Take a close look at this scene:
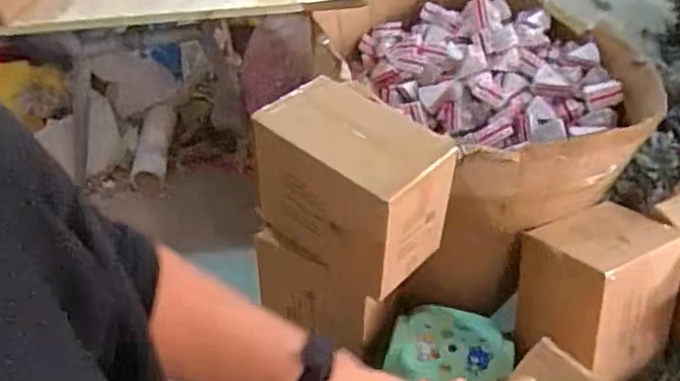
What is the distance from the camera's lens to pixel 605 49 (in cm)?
167.2

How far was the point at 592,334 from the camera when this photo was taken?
1326 millimetres

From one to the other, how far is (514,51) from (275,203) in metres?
0.788

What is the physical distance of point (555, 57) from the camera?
5.570 ft

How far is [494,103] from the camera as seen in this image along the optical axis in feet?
5.367

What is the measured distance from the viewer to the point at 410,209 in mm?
1271

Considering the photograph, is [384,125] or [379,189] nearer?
[379,189]

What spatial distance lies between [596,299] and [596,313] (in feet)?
0.097

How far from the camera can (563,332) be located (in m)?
1.358

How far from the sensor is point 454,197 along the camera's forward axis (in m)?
1.463

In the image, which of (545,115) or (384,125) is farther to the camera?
(545,115)

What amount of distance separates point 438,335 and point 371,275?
11.81 inches

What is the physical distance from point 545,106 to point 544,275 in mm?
453

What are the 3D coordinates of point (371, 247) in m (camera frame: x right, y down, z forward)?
(0.066, 0.119, 1.330)

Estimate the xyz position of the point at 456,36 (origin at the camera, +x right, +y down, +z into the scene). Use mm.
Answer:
(331, -438, 1823)

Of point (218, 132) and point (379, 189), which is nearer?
point (379, 189)

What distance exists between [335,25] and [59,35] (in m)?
0.789

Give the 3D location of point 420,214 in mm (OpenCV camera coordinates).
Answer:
(165, 49, 1310)

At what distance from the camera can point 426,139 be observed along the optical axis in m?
1.303

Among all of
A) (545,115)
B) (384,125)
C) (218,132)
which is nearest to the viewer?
(384,125)

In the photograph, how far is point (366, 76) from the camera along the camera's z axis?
1.810 m

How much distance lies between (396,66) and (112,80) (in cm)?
93.7

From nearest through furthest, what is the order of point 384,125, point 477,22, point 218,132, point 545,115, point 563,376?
point 563,376 → point 384,125 → point 545,115 → point 477,22 → point 218,132
